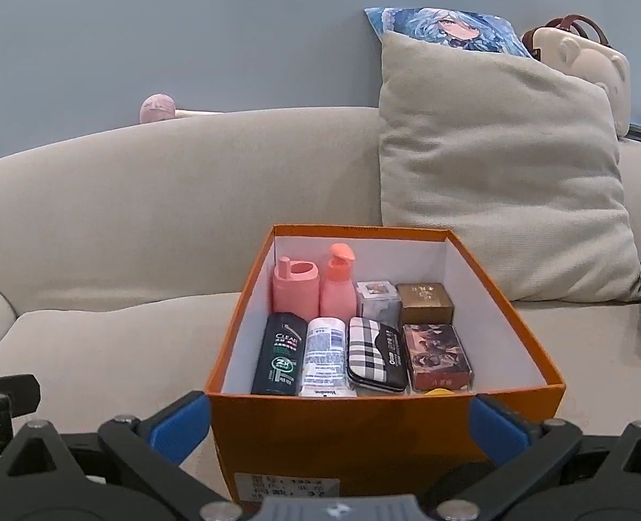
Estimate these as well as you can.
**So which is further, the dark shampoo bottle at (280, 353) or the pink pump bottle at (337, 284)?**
the pink pump bottle

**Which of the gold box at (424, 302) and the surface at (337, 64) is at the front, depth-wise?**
the gold box at (424, 302)

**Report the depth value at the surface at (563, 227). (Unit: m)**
~0.449 metres

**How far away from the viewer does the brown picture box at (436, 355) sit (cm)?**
~35.3 centimetres

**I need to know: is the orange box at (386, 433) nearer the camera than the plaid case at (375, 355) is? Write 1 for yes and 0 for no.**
1

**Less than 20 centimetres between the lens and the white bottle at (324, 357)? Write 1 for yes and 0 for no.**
0

